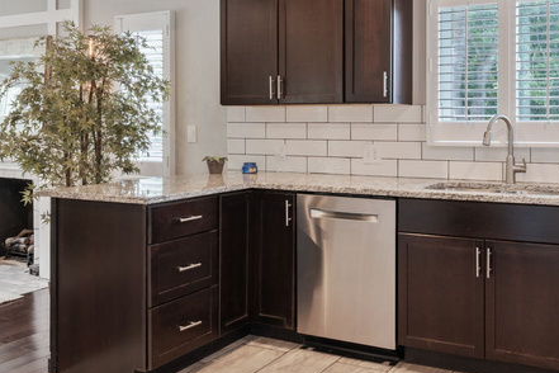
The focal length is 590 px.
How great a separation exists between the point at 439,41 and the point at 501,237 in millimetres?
1315

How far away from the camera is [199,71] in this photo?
15.1 feet

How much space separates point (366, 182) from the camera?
3.37 meters

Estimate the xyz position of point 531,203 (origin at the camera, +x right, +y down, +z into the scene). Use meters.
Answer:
(1.18, 0.08, 2.61)

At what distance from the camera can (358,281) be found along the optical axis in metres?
3.21

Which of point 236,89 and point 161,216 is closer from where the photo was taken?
point 161,216

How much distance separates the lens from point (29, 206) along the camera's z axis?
668cm

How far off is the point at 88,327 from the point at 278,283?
0.96 m

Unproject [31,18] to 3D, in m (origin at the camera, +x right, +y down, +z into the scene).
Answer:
(-2.12, -1.52, 5.70)

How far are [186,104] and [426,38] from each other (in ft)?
6.61

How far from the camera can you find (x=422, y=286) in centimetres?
300

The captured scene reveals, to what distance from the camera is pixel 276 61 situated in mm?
3744

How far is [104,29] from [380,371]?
2861 mm

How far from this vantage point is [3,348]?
3.90 metres

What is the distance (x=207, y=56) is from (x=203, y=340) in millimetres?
2145

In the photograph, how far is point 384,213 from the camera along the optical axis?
10.1 feet

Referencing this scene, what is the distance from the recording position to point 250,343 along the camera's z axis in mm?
3638

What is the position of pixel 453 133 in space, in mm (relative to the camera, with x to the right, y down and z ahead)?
(1041, -314, 3377)

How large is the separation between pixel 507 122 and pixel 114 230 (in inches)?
82.2
